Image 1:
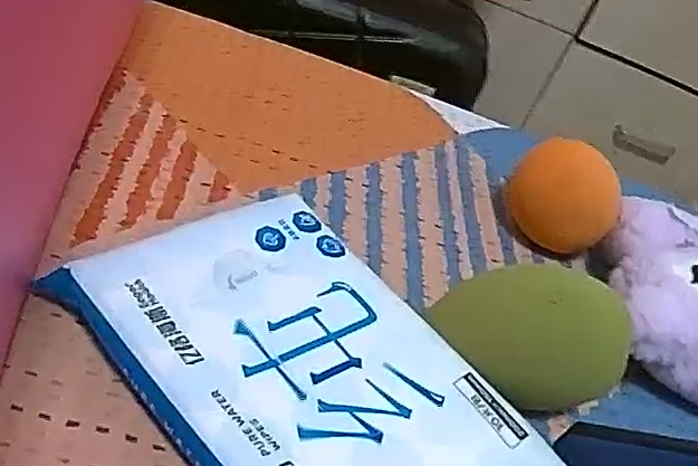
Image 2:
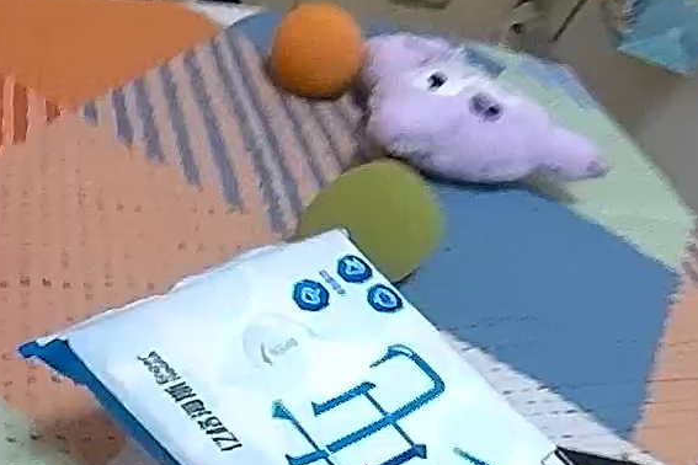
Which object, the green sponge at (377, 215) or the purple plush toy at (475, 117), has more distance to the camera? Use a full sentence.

Between the green sponge at (377, 215) and the purple plush toy at (475, 117), the more distant from the lens is the purple plush toy.

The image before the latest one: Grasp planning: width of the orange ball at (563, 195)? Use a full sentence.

The real-world width of the orange ball at (563, 195) is close to 4.3 cm.

